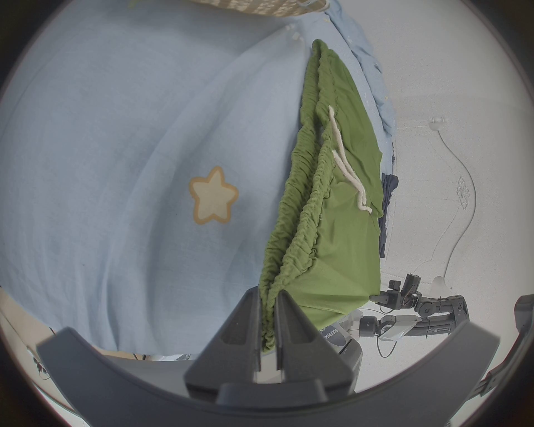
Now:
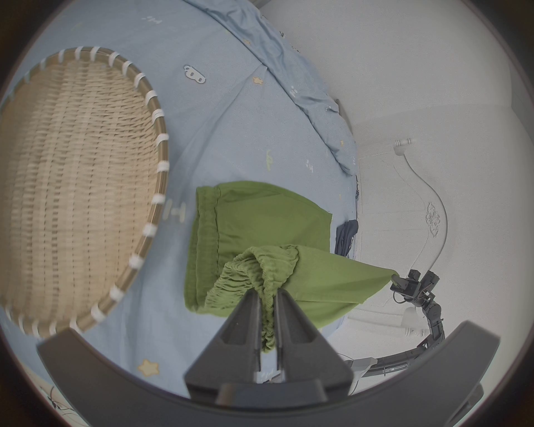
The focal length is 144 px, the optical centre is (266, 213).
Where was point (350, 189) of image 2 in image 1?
[388, 148]
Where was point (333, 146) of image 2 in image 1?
[378, 99]
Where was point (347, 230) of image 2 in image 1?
[389, 181]
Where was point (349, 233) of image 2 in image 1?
[391, 184]
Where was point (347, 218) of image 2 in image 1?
[387, 172]
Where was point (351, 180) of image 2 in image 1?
[389, 140]
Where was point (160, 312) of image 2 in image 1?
[275, 104]
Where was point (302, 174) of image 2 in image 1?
[363, 100]
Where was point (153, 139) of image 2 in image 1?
moved
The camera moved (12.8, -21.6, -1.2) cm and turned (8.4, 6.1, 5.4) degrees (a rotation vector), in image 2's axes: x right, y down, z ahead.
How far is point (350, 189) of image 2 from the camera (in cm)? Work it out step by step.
Same point in image 1: (388, 148)
Lens distortion: too large to triangulate
Depth by eye ≈ 87.0 cm
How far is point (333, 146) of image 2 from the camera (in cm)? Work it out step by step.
Same point in image 1: (378, 99)
Lens distortion: too large to triangulate
Depth by eye ≈ 63.4 cm
